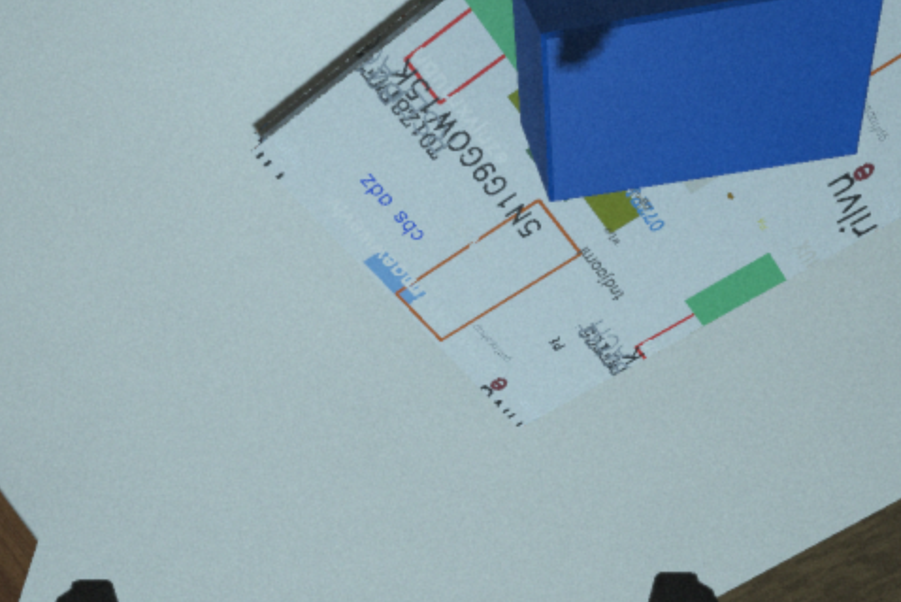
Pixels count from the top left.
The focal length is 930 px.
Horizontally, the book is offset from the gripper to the right.
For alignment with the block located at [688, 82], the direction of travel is right.
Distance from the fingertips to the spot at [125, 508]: 230 mm.
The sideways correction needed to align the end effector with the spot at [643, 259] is 75 mm right.
